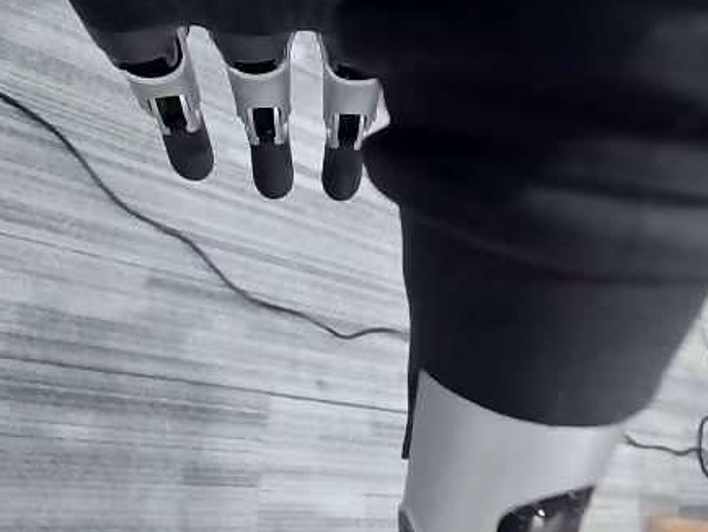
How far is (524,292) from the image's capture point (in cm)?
6.2

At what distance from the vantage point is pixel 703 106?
0.164ft

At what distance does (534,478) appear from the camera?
75mm

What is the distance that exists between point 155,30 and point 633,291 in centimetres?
10.2

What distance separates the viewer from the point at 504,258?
0.061 m

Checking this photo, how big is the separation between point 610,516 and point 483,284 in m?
0.936

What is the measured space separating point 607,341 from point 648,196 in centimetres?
1.9

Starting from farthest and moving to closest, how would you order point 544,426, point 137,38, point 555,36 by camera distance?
point 137,38
point 544,426
point 555,36

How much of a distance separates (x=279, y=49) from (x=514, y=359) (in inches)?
4.22

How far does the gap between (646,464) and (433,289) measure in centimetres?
101.9

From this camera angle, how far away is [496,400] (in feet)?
0.231

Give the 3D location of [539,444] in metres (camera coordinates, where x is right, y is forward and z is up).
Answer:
(0.027, 0.071, -0.026)

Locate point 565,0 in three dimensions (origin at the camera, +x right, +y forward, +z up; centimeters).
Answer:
(2.1, 4.8, 2.6)

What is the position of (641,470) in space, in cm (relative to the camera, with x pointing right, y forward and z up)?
(50.9, 87.2, -36.2)

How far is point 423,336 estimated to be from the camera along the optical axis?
80 mm

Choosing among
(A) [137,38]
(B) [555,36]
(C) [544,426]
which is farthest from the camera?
(A) [137,38]

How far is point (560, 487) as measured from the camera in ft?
0.252

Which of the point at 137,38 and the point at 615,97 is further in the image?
the point at 137,38

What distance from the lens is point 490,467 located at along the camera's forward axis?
7.6cm

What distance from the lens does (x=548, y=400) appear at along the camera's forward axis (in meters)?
0.067

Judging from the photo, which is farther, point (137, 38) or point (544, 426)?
point (137, 38)

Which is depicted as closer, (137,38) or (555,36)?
(555,36)

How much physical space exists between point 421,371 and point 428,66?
0.049 metres
